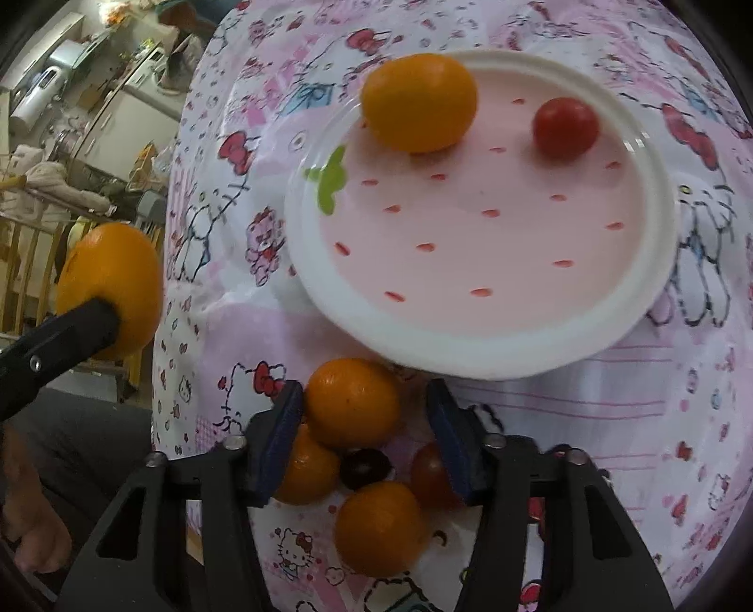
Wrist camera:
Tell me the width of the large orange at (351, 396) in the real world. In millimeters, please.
37 millimeters.

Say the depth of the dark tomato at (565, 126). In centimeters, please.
9.0 centimeters.

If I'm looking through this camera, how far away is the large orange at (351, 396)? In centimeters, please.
10.5 centimeters.

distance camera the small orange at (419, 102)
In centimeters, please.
11.0 centimeters.

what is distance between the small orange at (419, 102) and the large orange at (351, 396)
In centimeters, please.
13.5 centimeters.

